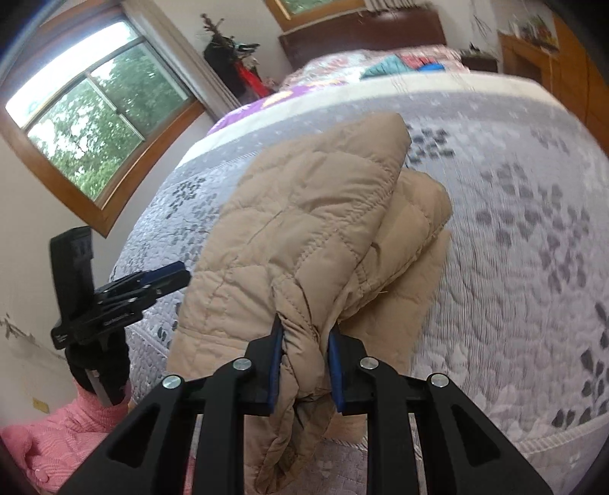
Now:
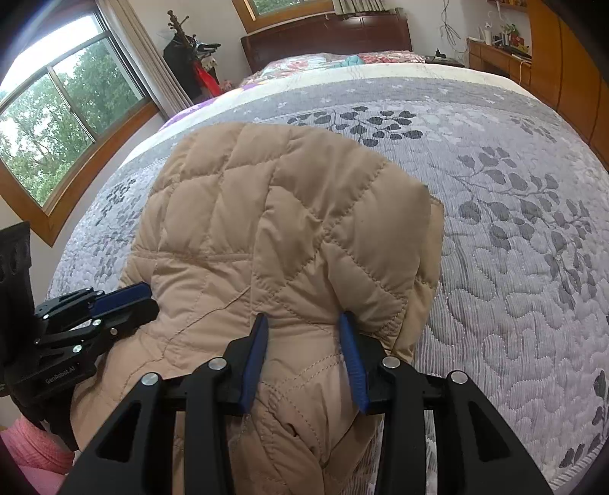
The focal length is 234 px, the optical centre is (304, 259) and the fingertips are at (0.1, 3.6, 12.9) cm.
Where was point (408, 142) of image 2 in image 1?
[443, 161]
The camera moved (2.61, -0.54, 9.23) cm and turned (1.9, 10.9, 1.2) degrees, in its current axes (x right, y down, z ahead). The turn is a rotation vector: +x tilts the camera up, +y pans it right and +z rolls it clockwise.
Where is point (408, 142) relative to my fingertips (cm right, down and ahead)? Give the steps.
In image 1: (443, 161)
Lens distortion: too large to triangulate
Depth ≈ 22.4 cm
Right of the camera ≈ 11.9 cm
Down from the camera ≈ -13.4 cm
Offset = (right, down, depth) − fingertips = (11.9, -13.4, 22.4) − (0.1, 3.6, 12.9) = (11.8, -17.0, 9.5) cm
If I closed now, would that point be between the fingertips? no
